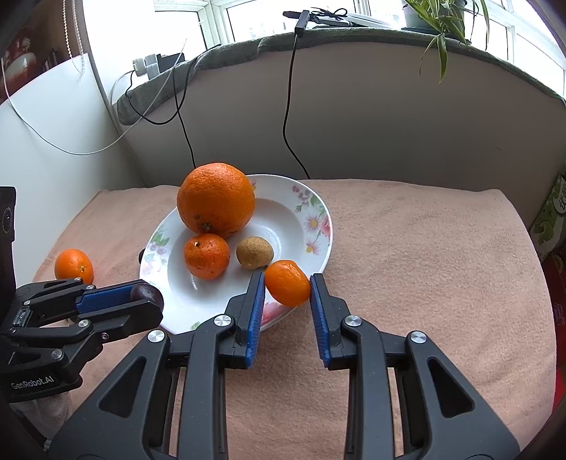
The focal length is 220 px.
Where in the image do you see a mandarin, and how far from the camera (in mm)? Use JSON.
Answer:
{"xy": [206, 255], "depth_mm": 167}

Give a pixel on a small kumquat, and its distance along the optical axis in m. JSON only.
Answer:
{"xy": [286, 287], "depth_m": 0.114}

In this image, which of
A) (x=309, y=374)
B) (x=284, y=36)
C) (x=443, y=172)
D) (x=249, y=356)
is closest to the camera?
(x=249, y=356)

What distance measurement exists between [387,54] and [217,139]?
0.346 m

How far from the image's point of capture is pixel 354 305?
15.1 cm

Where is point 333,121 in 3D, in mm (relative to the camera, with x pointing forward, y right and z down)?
(325, 84, -179)

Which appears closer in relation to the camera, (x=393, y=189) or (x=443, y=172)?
(x=393, y=189)

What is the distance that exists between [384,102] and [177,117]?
0.395 m

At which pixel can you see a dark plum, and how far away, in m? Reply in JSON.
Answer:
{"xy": [148, 294], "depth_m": 0.111}

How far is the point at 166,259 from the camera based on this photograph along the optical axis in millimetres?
194

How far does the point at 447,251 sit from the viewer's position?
15.9 centimetres

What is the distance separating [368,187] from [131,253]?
1.009 feet

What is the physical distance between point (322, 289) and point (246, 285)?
9.0cm

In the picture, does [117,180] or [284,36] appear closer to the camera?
[284,36]

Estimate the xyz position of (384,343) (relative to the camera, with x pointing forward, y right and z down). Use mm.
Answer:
(69, 38, 43)

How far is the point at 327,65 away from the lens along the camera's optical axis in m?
0.260

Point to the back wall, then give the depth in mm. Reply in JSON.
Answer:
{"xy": [354, 123], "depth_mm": 318}

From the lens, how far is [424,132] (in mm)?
291

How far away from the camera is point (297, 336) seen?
0.144 m

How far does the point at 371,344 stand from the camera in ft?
0.213

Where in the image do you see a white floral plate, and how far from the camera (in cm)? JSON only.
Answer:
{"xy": [315, 212], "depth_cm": 18.6}

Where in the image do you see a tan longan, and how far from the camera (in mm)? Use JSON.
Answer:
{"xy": [254, 253], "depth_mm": 171}

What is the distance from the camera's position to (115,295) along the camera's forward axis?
0.110 m
